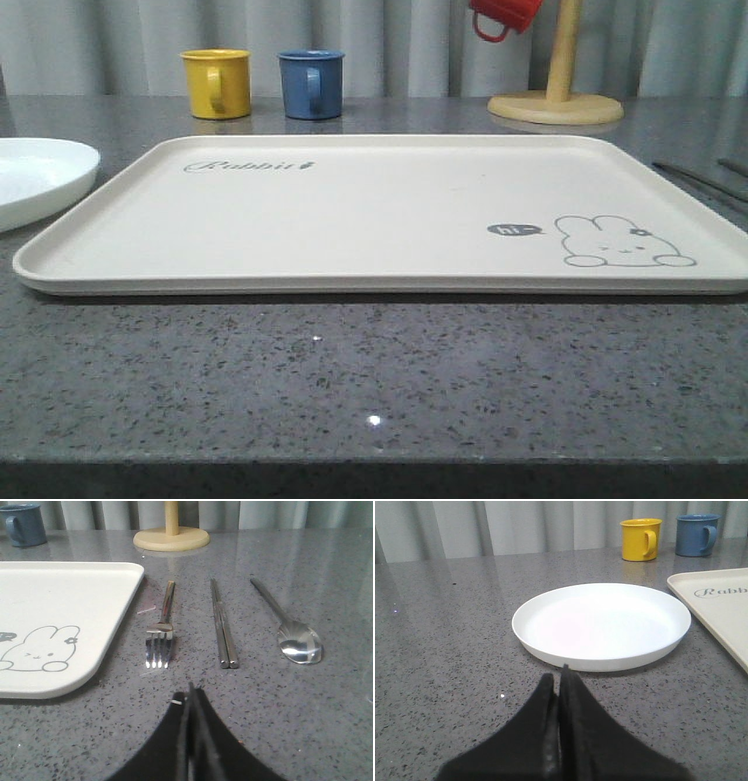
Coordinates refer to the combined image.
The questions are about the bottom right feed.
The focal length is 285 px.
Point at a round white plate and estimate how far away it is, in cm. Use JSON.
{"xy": [601, 625], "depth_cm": 32.7}
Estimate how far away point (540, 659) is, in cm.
26.4
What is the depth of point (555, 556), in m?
0.664
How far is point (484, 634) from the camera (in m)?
0.332
